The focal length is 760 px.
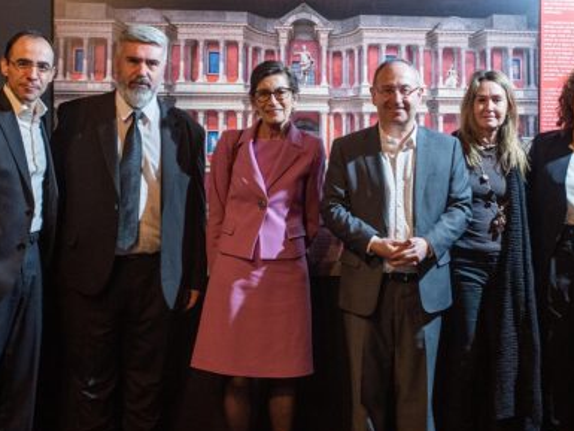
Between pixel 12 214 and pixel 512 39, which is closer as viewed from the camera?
pixel 12 214

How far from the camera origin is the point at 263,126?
3463 mm

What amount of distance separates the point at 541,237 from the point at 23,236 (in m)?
2.28

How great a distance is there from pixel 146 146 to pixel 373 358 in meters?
1.38

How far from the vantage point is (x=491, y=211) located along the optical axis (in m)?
3.38

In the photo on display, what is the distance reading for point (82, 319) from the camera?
3.46 m

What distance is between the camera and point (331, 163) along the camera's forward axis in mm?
3371

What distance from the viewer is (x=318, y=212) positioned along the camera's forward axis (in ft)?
11.4

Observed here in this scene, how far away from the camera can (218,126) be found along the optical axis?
3.85 meters

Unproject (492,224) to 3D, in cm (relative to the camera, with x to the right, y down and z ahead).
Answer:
(92, 4, 337)

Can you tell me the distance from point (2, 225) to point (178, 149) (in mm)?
805

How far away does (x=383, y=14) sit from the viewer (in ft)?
12.7

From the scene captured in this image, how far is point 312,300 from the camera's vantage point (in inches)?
151

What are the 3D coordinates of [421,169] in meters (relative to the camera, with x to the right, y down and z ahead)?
(0.58, -0.20, 3.27)

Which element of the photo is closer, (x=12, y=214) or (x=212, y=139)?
(x=12, y=214)

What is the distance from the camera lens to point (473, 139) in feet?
11.4

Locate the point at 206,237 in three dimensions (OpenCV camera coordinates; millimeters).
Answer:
(-376, 103, 3622)

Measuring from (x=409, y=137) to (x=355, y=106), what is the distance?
0.63m

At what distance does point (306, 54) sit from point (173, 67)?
670mm

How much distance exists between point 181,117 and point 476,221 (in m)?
1.43
